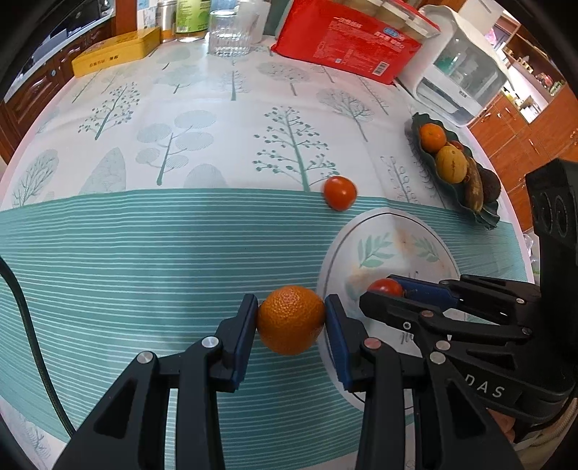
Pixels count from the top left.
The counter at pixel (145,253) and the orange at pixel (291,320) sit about 4 inches from each other.
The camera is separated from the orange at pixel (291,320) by 4 inches.
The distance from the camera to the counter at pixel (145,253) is 5 inches.
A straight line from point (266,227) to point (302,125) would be 5 inches long.
